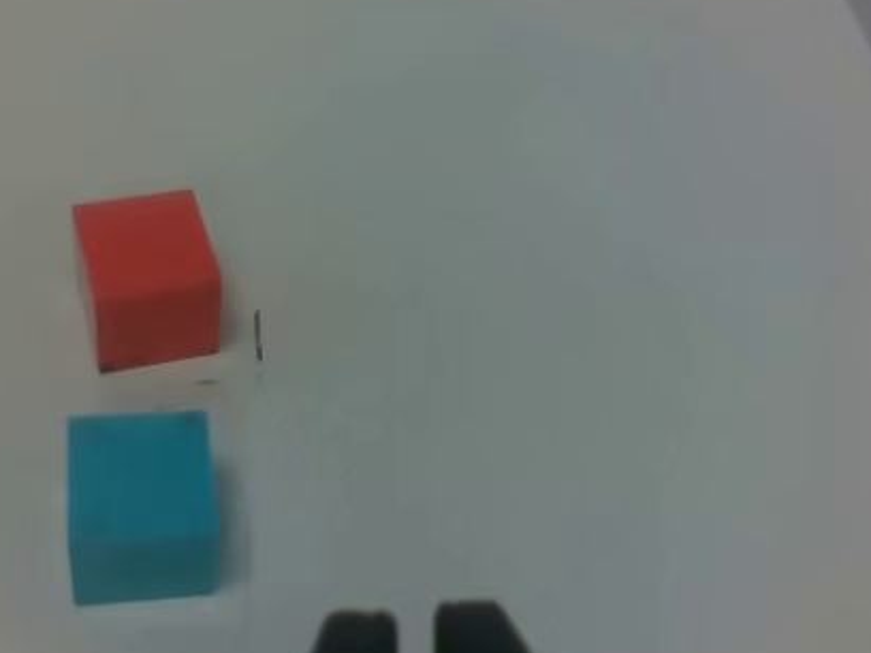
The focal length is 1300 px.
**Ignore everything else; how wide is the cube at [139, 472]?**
around 40 millimeters

